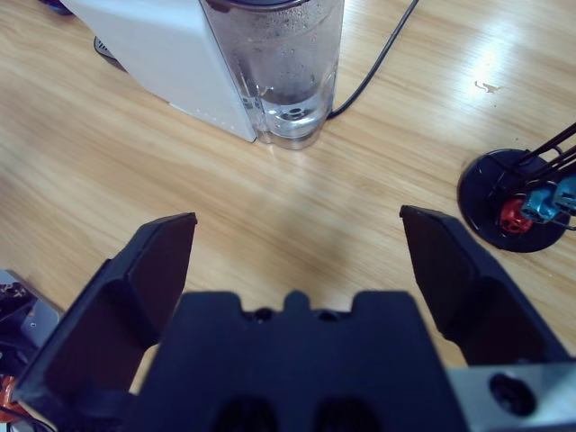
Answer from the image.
The spot at (310, 224) and the spot at (255, 58): which one is nearer to the camera? Tell me briefly.
Pretty sure it's the spot at (255, 58).
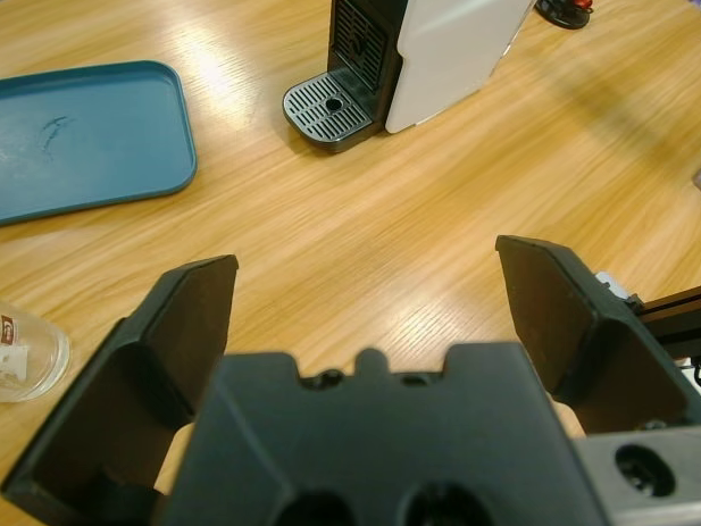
The spot at (575, 222) and the spot at (552, 511): which one is nearer to the camera? Tell me briefly.
Pretty sure it's the spot at (552, 511).
